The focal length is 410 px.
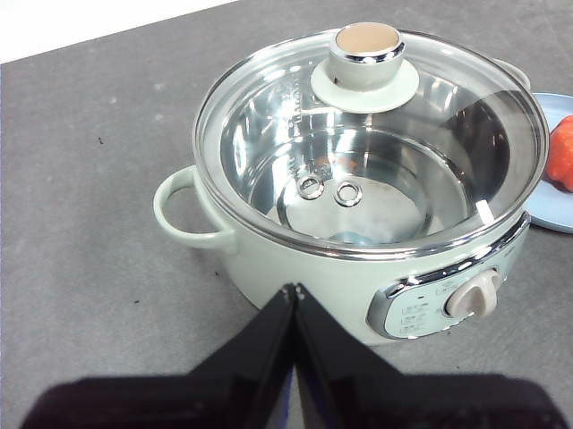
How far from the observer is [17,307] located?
0.367 m

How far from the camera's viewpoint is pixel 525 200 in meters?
0.229

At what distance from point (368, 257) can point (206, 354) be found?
183 millimetres

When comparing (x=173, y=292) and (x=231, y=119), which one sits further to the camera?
(x=173, y=292)

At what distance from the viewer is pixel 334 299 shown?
0.805 ft

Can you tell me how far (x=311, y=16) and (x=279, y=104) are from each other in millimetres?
400

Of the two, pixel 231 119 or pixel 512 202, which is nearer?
pixel 512 202

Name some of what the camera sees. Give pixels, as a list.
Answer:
- lid (367, 134)

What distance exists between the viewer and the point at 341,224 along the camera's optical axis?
13.78 inches

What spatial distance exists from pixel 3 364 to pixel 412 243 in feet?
1.124

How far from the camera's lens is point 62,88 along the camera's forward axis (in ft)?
1.937

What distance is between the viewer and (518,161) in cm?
25.2

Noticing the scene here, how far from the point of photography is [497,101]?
0.291 meters

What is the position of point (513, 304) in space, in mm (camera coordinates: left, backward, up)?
(-183, -340, -74)

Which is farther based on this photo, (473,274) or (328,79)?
(328,79)

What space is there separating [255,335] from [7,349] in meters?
0.351

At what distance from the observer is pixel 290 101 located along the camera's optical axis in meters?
0.355

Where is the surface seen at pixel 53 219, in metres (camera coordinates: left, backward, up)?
(0.253, -0.431, -0.005)
